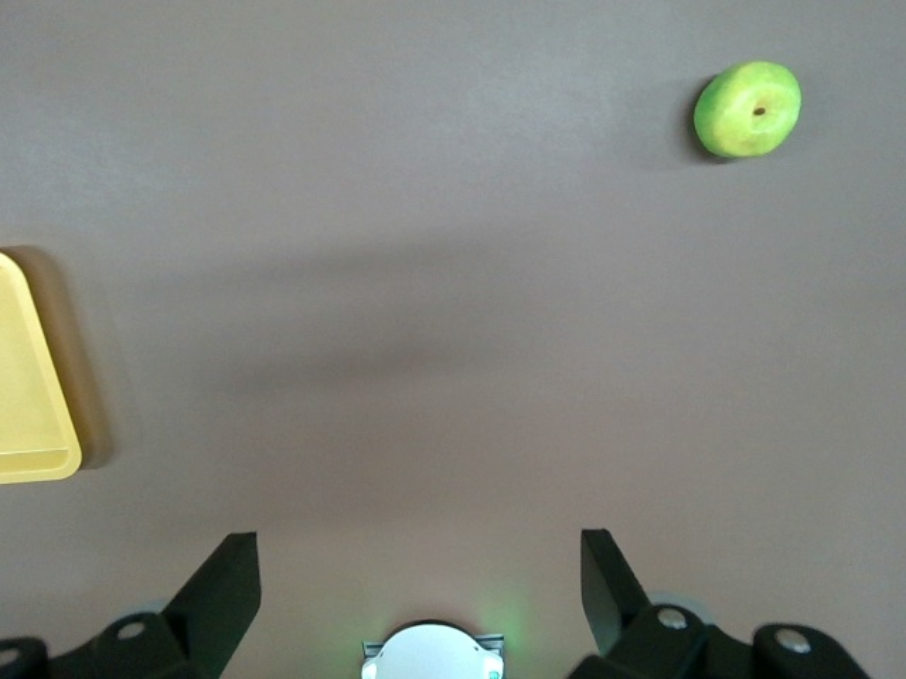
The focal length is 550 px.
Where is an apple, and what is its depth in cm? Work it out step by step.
Location: (746, 109)
Opposite edges: (747, 62), (747, 156)
Apparent size = 156 − 62 = 94 px
Actual size ≈ 7.6 cm
Depth = focal length × actual size ÷ apparent size = 550 × 7.6 ÷ 94 = 44.5 cm
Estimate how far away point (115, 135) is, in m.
0.533
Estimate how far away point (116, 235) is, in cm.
56.3
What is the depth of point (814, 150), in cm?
53.0
